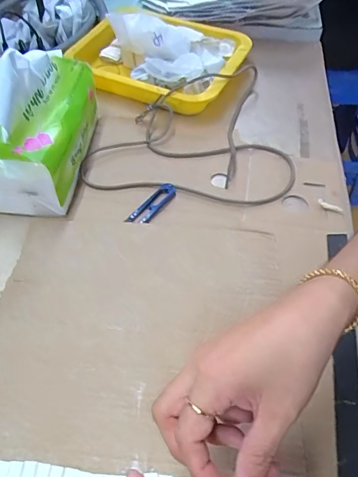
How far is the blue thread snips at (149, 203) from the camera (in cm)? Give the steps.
Endpoints: (132, 222), (172, 184)
True size ≈ 6.6 cm
Apparent size = √((172 − 132)² + (222 − 184)²) = 55 px
Focal length ≈ 420 px
Distance from the camera = focal length × true size ÷ apparent size = 420 × 6.6 ÷ 55 = 50.4 cm
